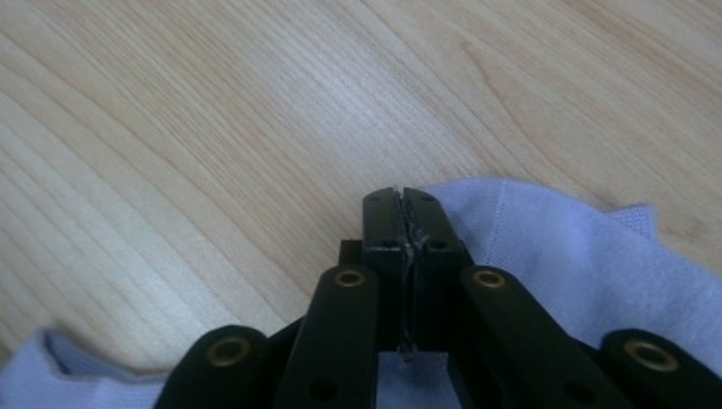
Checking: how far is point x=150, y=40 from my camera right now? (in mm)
128 millimetres
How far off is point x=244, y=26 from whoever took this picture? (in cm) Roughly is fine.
13 centimetres
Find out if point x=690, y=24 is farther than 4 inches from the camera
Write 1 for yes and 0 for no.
1
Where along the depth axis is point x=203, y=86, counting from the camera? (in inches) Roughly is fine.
5 inches
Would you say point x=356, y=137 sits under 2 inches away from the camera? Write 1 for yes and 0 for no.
0
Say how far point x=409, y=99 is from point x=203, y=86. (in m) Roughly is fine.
0.07 metres
